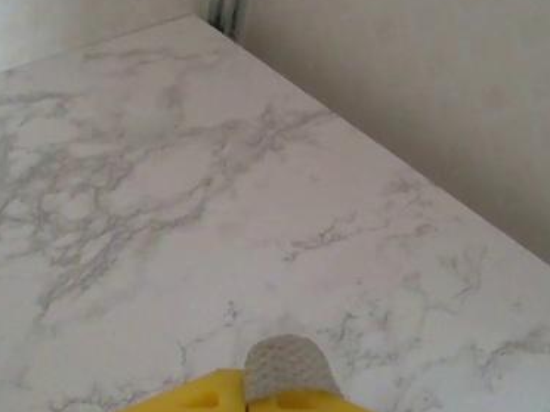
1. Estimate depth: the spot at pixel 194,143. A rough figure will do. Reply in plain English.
It's roughly 22 inches from the lens.
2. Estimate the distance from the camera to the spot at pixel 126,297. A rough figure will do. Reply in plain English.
Somewhere near 16 inches.
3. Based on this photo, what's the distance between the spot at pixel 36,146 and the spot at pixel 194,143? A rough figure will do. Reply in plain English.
~6 inches
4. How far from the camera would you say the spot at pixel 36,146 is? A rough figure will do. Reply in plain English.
That's 20 inches.
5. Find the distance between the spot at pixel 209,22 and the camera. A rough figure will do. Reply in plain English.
30 inches.
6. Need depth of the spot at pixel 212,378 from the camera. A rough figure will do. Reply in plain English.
3 inches.
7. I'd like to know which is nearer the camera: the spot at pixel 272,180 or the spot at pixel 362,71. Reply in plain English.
Should be the spot at pixel 272,180.
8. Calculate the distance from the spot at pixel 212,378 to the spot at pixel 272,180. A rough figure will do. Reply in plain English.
Estimated: 18 inches.
